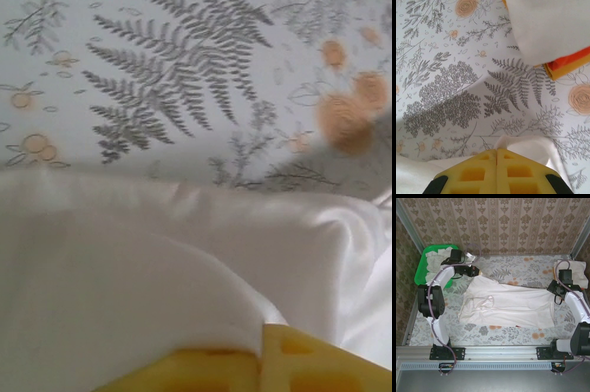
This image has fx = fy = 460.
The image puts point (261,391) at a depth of 67 mm.
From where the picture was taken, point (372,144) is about 308 mm away.
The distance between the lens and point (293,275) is 227 mm.
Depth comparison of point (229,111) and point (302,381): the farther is point (229,111).
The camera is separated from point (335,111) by 305 mm.
